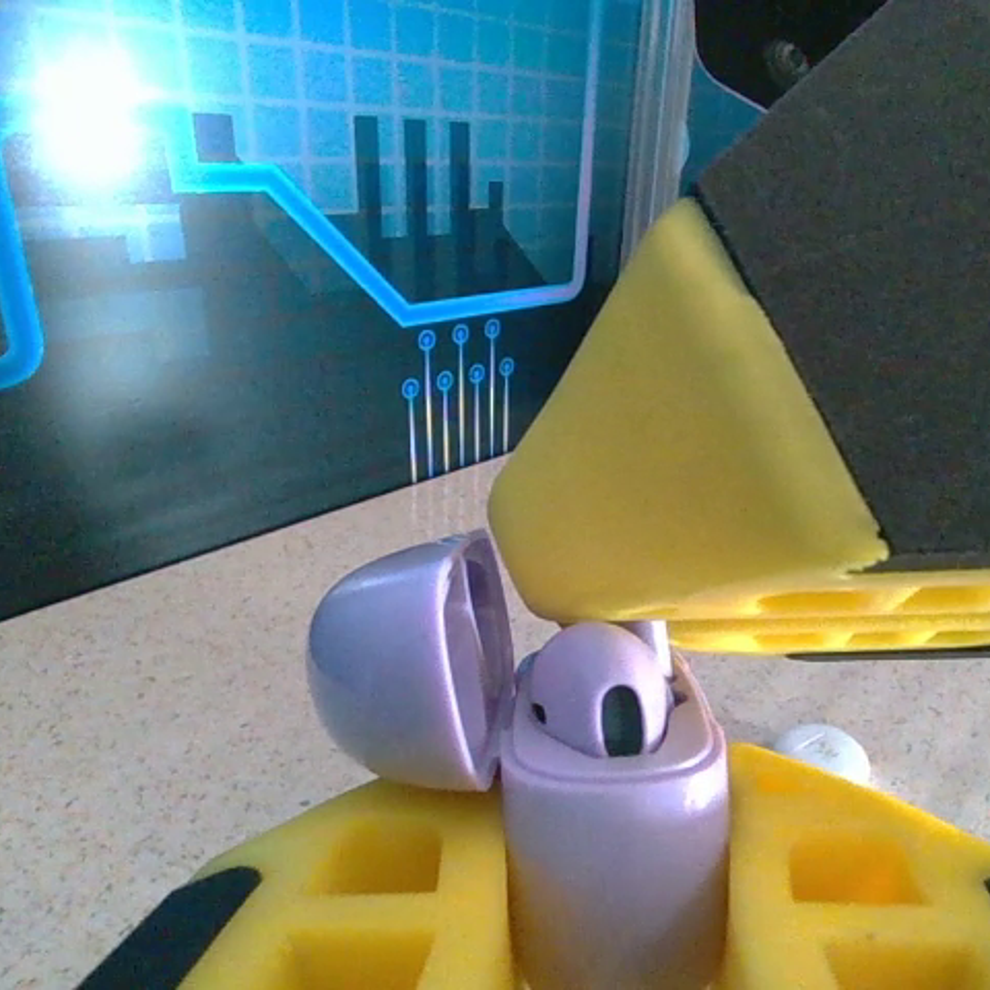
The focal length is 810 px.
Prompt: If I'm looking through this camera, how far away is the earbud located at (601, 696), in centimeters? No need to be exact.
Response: Looks like 7cm.

